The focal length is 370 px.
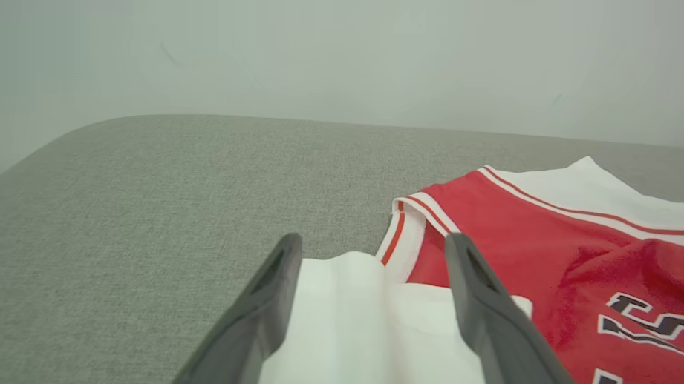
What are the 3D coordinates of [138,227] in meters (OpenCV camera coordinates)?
(-0.119, 0.021, 0.218)

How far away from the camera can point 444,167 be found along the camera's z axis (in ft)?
0.943

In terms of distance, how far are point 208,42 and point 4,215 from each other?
32.4cm

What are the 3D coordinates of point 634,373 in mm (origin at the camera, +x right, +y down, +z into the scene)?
(116, 72, 129)

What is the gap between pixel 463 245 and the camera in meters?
0.095

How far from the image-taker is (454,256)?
94 millimetres

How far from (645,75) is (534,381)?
631mm

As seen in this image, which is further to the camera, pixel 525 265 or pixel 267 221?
pixel 267 221

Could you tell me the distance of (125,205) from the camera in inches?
9.38

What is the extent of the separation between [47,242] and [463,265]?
9.24 inches

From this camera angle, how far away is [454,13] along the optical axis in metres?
0.460

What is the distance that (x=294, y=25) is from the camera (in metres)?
0.472

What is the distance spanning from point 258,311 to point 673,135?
0.729 metres

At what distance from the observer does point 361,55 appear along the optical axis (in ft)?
1.600

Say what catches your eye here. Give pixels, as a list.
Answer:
- white sleeve [354,367]

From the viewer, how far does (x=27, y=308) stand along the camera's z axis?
175 mm

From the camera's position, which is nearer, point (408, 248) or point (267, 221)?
point (408, 248)

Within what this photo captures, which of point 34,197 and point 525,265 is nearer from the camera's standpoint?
point 525,265
